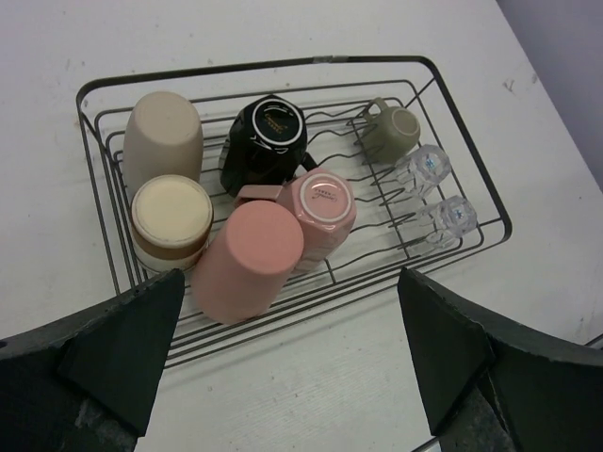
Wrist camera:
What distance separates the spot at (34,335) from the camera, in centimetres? It's 8.5 centimetres away.
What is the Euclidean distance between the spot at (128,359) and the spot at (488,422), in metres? Close to 0.095 metres.
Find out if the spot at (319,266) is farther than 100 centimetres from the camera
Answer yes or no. no
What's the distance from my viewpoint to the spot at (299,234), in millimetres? It's 285 millimetres away.
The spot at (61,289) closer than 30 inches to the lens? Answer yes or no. yes
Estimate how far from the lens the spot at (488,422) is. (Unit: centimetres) About 7.2 centimetres.
